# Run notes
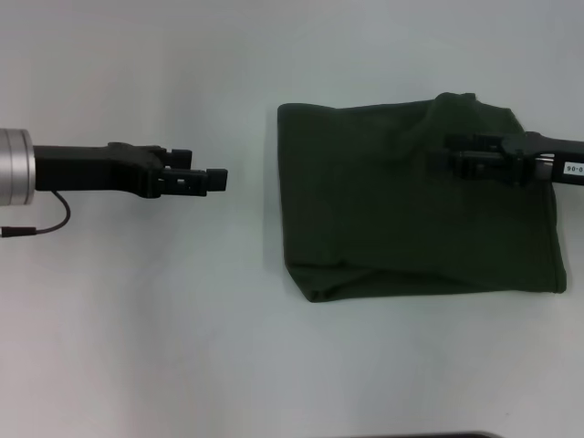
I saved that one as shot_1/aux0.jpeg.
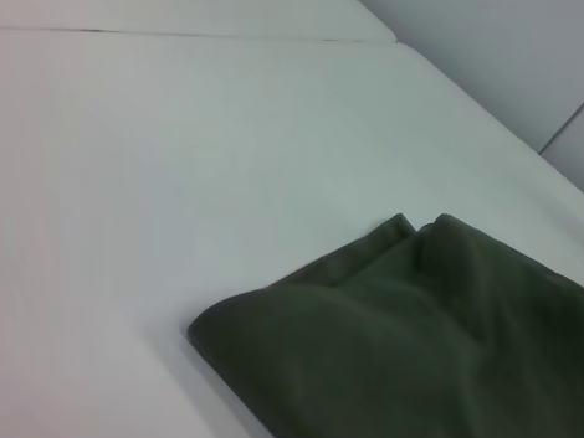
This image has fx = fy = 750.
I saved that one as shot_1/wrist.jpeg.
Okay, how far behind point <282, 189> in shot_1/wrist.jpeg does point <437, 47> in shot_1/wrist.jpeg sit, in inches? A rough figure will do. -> 17 inches
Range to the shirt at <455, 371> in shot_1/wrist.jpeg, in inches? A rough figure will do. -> 14 inches
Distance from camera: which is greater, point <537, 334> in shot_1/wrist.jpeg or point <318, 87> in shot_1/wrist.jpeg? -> point <318, 87> in shot_1/wrist.jpeg
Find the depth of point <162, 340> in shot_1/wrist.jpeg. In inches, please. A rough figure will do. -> 12 inches
